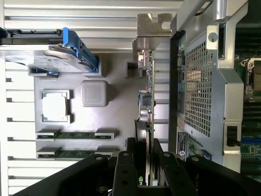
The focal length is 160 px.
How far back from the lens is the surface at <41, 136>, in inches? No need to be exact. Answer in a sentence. From where the picture was taken, the surface at <41, 136> is about 12 inches away.
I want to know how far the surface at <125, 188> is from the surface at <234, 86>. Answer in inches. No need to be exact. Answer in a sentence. The Euclidean distance from the surface at <125, 188> to the surface at <234, 86> measures 5 inches.
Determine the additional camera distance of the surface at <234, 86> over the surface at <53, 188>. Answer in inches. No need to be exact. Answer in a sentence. The distance from the camera to the surface at <234, 86> exceeds that to the surface at <53, 188> by 3 inches.
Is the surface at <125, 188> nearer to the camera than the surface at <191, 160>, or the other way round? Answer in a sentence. Comparing how far the surface at <191, 160> and the surface at <125, 188> are from the camera, the nearer is the surface at <125, 188>.
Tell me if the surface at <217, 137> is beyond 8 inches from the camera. No.
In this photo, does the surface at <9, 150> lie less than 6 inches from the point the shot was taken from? No.
